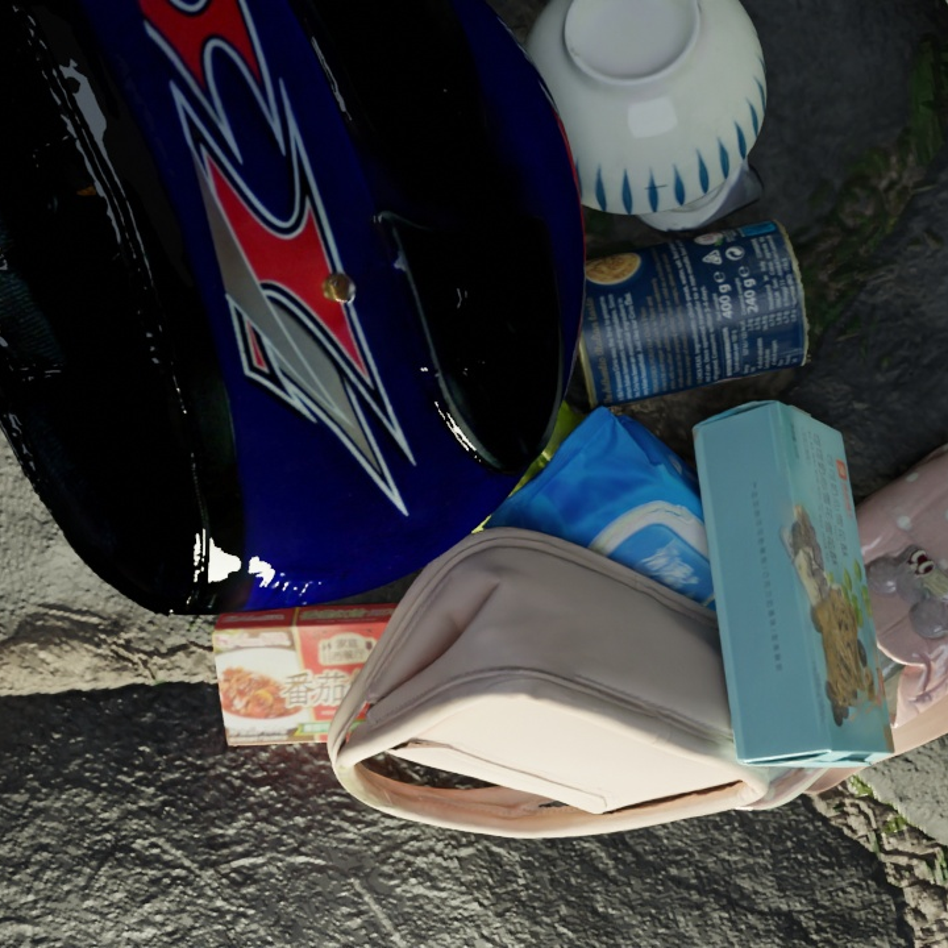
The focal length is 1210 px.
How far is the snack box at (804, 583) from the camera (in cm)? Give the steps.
Edge pixels: (763, 400), (818, 768)
Physical size: about 18.3 cm
Size in the image = sqrt((818 - 763)^2 + (768 - 400)^2) = 372 px
Distance from the camera = focal length * physical size / size in the image = 1210 * 18.3 / 372 = 59.5 cm
